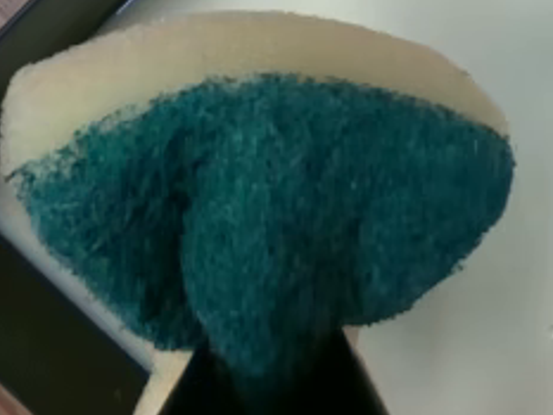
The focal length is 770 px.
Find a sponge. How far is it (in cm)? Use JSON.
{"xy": [259, 160], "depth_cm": 7.9}
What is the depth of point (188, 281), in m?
0.081
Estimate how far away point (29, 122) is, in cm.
8.3
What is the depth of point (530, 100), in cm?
19.2
